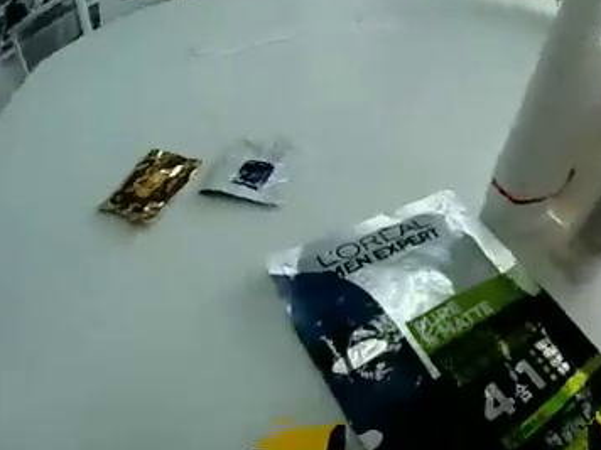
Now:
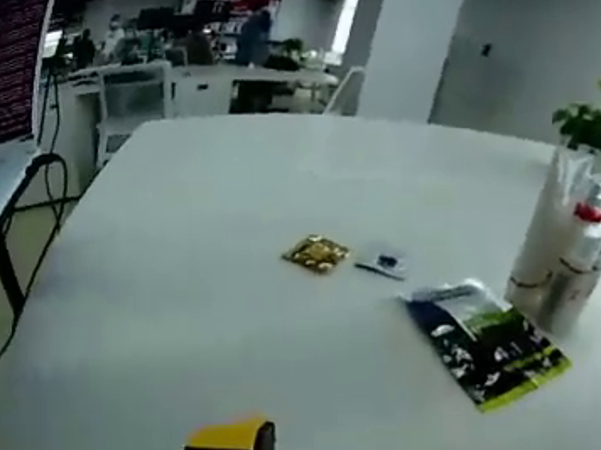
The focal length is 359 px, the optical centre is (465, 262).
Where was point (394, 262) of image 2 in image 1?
[267, 170]
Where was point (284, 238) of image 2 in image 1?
[113, 170]
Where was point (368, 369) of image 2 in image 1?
out of view
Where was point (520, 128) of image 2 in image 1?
out of view
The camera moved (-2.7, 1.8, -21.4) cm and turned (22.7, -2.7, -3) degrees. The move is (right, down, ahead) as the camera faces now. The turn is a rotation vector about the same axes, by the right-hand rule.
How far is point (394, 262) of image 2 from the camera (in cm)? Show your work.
Same point in image 1: (267, 170)
Lens distortion: too large to triangulate
Depth by eye ≈ 42.1 cm
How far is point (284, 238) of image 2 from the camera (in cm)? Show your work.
Same point in image 1: (113, 170)
Lens distortion: too large to triangulate
Depth by eye ≈ 40.3 cm
